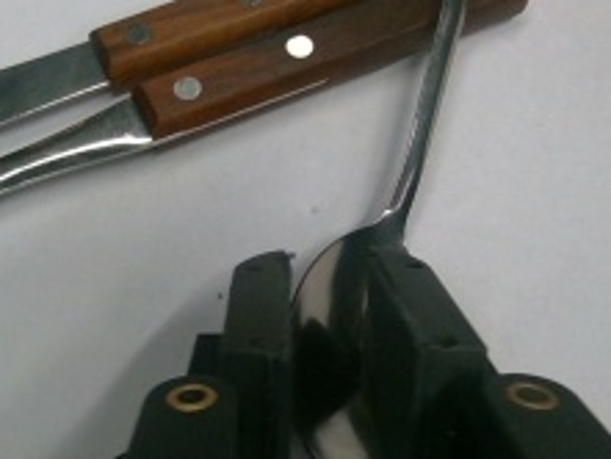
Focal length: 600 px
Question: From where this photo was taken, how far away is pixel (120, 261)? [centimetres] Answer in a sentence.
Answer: From the viewpoint of this photo, pixel (120, 261) is 11cm away.

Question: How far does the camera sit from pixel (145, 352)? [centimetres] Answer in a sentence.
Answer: In camera coordinates, pixel (145, 352) has a depth of 11cm.

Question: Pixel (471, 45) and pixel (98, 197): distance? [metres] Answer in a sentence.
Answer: In the real scene, pixel (471, 45) and pixel (98, 197) are separated by 0.09m, point to point.

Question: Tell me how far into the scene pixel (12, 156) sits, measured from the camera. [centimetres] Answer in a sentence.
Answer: Pixel (12, 156) appears at a camera distance of 12cm.

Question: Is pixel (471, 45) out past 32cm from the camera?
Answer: no

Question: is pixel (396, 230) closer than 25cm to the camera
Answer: yes

